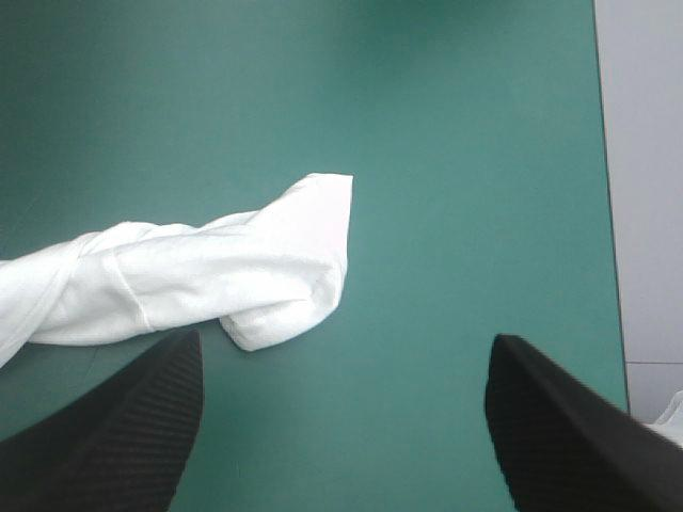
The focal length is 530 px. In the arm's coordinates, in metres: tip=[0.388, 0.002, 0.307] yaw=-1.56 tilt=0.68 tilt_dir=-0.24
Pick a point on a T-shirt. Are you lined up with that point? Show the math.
T-shirt: pixel (213, 276)
Spot straight below the gripper: (268, 380)
Error right in the picture ≈ -0.039 m
Error up in the picture ≈ 0.058 m
Picture right, in the arm's axes = (cos(yaw), sin(yaw)) = (cos(-1.56), sin(-1.56)) = (0.011, -1.000)
Picture up, in the arm's axes = (-sin(yaw), cos(yaw)) = (1.000, 0.011)
Move = error right × picture right + error up × picture up = -0.039 × (0.011, -1.000) + 0.058 × (1.000, 0.011) = (0.058, 0.040) m
New position = tip + move = (0.388, 0.002) + (0.058, 0.040) = (0.446, 0.042) m
Distance to move = √(0.058² + 0.040²) = 0.070 m
Lined up (within 0.02 m)? 0.070 ≥ 0.02, so no
